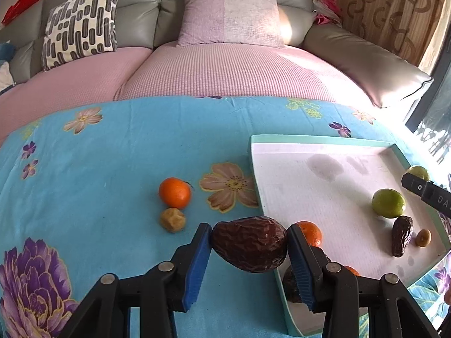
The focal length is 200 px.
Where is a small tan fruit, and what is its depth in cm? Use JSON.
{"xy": [173, 220], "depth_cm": 18.1}
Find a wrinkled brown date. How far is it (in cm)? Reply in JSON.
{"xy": [249, 244], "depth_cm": 10.2}
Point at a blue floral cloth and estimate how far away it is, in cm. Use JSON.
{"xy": [112, 157], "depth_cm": 23.6}
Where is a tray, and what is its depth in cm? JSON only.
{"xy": [310, 140], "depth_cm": 27.7}
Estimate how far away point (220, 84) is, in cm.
41.4
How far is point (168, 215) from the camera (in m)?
0.183
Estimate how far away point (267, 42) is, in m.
0.633
